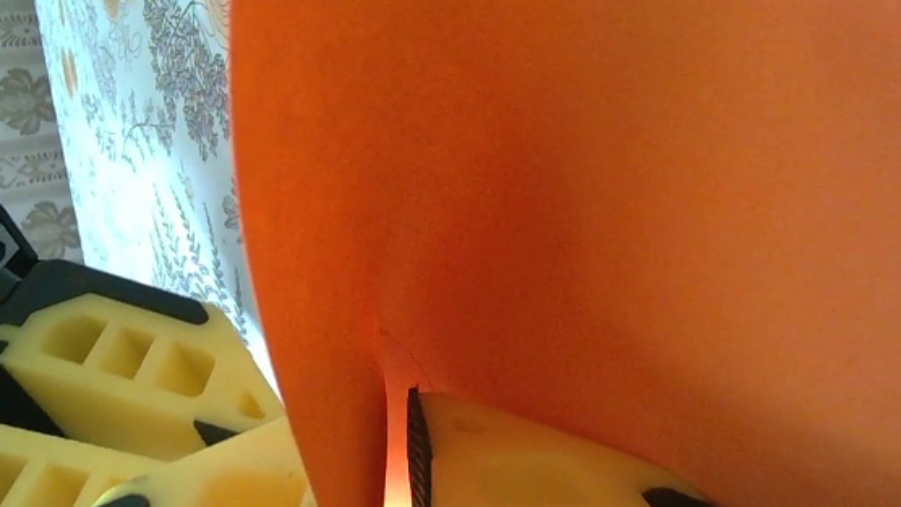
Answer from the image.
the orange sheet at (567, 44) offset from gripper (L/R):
right: 0.7 in
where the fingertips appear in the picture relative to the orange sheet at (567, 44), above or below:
below
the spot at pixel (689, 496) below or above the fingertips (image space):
below
